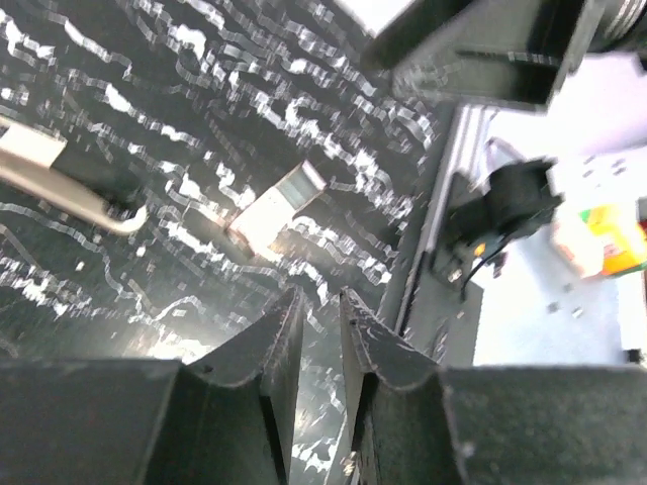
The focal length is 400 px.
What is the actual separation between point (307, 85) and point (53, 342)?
40.0 centimetres

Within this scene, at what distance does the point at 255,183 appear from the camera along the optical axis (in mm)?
428

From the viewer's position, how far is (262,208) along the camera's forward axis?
0.410 metres

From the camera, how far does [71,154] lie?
293mm

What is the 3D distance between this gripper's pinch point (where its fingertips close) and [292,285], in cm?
27.0

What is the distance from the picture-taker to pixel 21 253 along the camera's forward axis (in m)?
0.303

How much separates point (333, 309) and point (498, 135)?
19.91 inches

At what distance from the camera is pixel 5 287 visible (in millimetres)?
292

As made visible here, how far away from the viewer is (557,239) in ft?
2.361

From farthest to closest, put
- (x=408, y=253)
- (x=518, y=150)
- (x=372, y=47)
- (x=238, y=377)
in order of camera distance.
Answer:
(x=518, y=150) → (x=408, y=253) → (x=372, y=47) → (x=238, y=377)

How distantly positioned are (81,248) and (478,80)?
1.048ft

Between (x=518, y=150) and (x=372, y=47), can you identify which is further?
(x=518, y=150)

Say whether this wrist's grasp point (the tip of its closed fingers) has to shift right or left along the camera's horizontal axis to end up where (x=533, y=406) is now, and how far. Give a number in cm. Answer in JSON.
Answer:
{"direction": "right", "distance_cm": 1.9}

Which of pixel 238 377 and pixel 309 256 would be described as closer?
pixel 238 377

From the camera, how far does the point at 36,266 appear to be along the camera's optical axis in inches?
12.02

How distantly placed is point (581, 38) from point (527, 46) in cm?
2.3

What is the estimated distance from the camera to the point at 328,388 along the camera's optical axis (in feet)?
1.322

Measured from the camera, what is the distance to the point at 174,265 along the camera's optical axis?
0.360m

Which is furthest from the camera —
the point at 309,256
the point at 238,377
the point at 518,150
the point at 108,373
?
the point at 518,150

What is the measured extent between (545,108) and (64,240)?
353 millimetres

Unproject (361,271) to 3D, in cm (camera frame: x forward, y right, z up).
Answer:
(46.8, 4.3, -3.0)

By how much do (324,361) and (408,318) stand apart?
0.432 feet

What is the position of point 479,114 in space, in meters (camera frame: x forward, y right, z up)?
(0.705, 0.278, 0.237)

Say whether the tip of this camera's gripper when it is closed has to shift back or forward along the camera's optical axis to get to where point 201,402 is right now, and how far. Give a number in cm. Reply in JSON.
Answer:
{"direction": "back", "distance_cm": 10.6}

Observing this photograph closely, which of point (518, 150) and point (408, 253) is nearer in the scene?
point (408, 253)

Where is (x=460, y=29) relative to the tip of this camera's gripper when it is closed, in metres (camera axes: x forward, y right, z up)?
(0.035, 0.066, 0.122)

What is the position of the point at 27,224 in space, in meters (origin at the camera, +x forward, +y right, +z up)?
(0.310, -0.236, 0.017)
